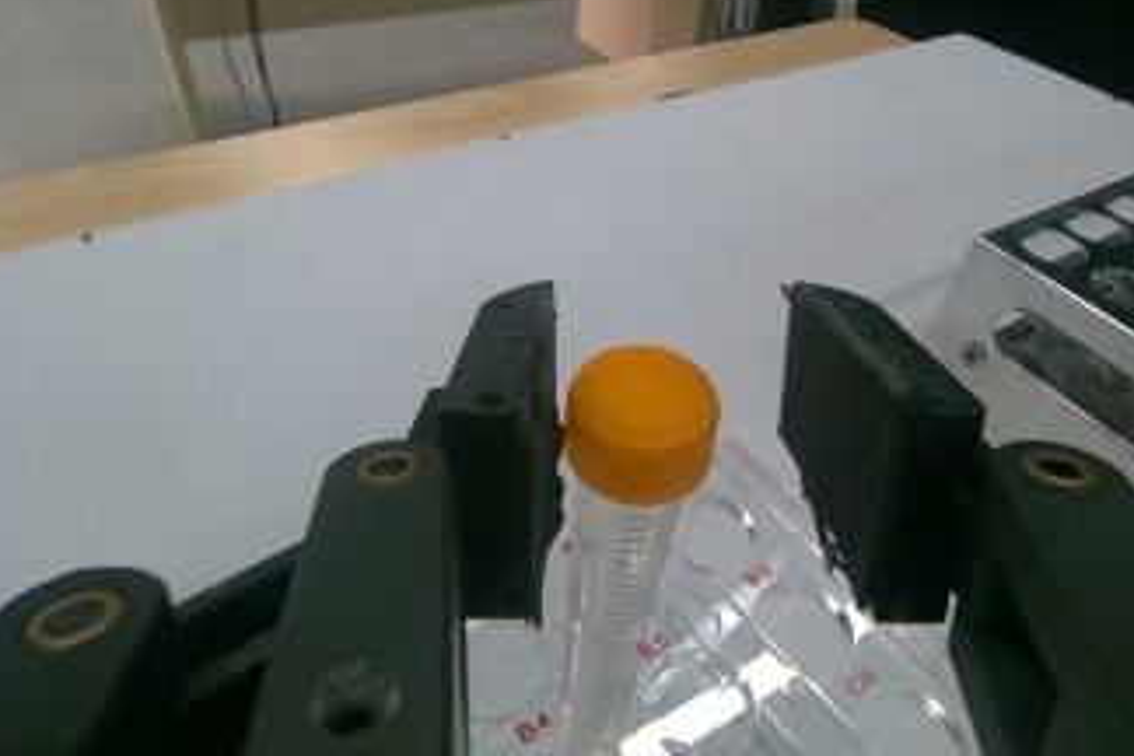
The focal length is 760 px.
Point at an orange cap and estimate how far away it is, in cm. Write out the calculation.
Location: (642, 397)
Edges: (635, 501), (648, 348)
Span in pixels = sqrt((648 - 635)^2 + (501 - 348)^2) = 154 px
True span: about 2.1 cm
Distance from the camera = focal length * true span / span in pixels = 760 * 2.1 / 154 = 10.4 cm
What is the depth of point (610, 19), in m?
2.102
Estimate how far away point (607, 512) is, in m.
0.099
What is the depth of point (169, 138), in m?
1.748
